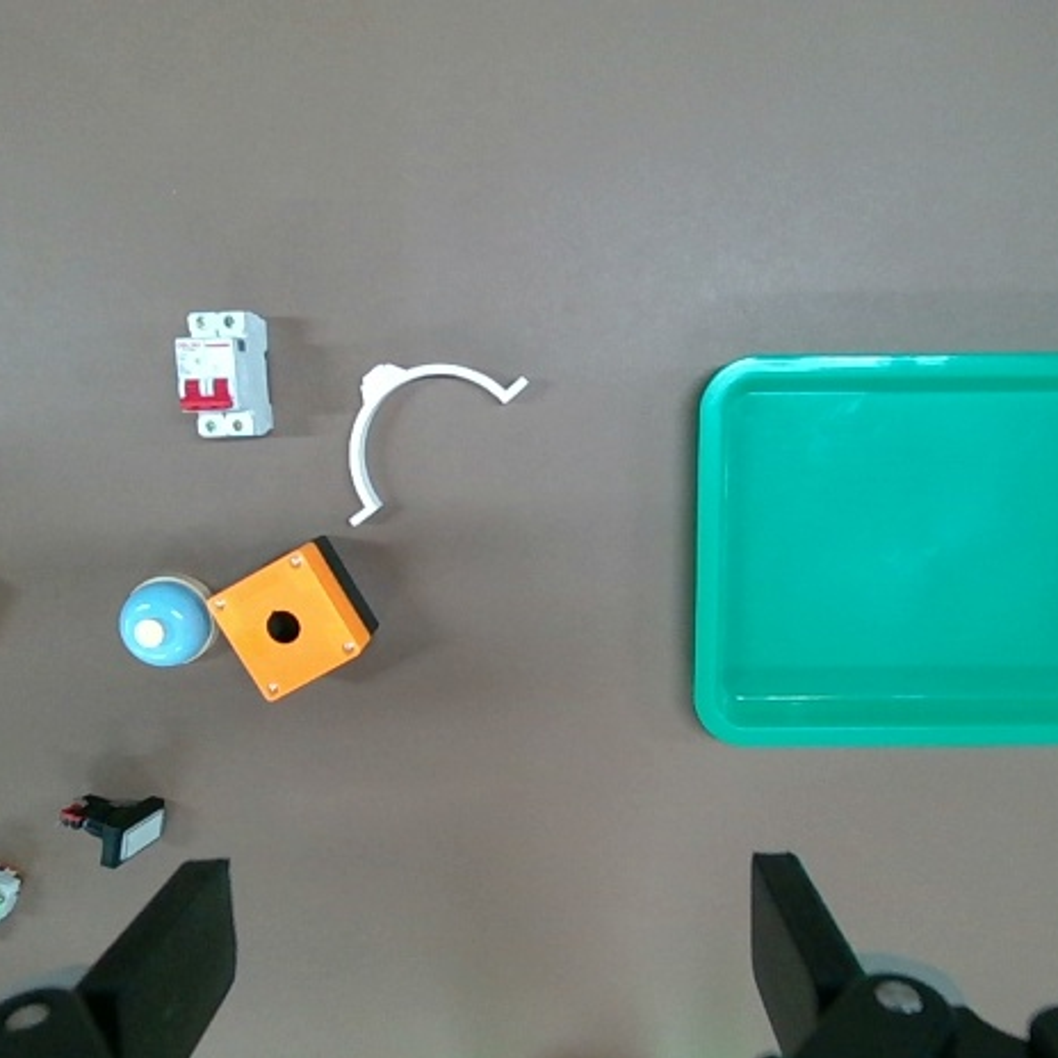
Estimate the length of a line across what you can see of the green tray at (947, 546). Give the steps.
Real size ≈ 26.2 cm
Opposite edges: (956, 356), (956, 744)
Apparent size = 744 - 356 = 388 px
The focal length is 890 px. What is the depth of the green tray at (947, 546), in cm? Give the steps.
Distance = focal length · real size / apparent size = 890 · 26.2 / 388 = 60.1 cm
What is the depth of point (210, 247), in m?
0.580
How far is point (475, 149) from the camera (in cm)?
56.5
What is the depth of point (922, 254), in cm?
57.1
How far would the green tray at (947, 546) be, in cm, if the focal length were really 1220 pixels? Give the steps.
Distance = focal length · real size / apparent size = 1220 · 26.2 / 388 = 82.4 cm
